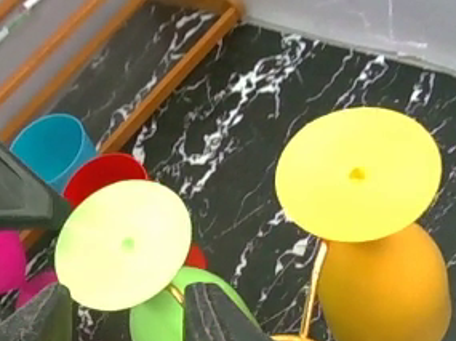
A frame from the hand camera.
<question>Reading the picture as a north-up map, is the green cup at x=154, y=320 further north than the red cup at x=108, y=168?</question>
<answer>No.</answer>
<question>If a robot mixed up left and right and fetched what it thought was the left one of the disc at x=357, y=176 and the red cup at x=108, y=168 in this image, which would it bring, the red cup at x=108, y=168 or the disc?</question>
<answer>The disc.</answer>
<question>With two side-by-side cameras at this spot, which would have the bigger pixel offset between views: the red cup at x=108, y=168 or the disc?</question>
<answer>The disc.</answer>
<question>Drawing a vertical line through the disc, how many of the green cup at x=154, y=320 and the disc lie strictly to its right in the picture: one or none?</question>
<answer>None.</answer>
<question>If the camera were focused on the green cup at x=154, y=320, would switching to the red cup at x=108, y=168 mean focusing farther away?</question>
<answer>Yes.</answer>
<question>To drag the red cup at x=108, y=168 away from the centre of the photo, which way should it be pulled, left or right?</question>
<answer>Left.</answer>
